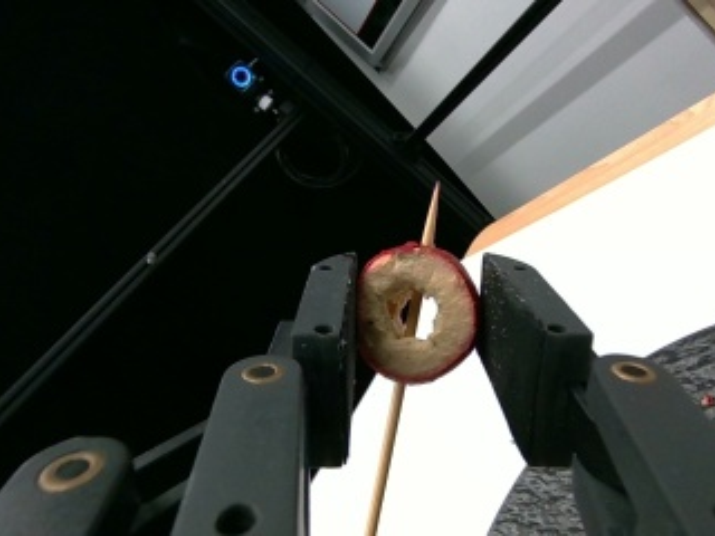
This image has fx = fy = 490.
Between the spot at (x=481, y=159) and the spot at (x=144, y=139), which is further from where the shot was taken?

the spot at (x=481, y=159)

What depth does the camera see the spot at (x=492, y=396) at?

about 0.32 m

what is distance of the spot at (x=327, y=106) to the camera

about 1.39 m

